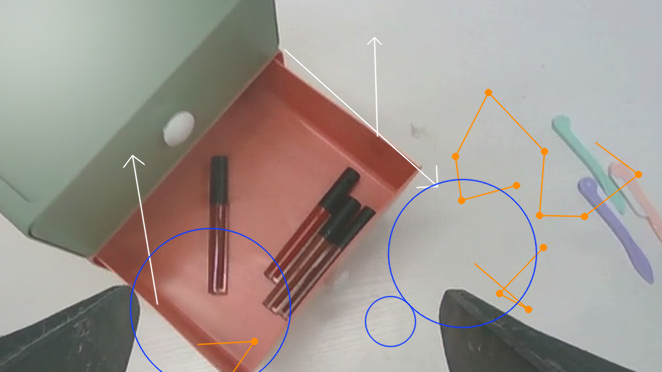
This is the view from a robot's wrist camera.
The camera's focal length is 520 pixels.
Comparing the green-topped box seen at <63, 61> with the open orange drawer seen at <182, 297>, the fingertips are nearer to the green-topped box.
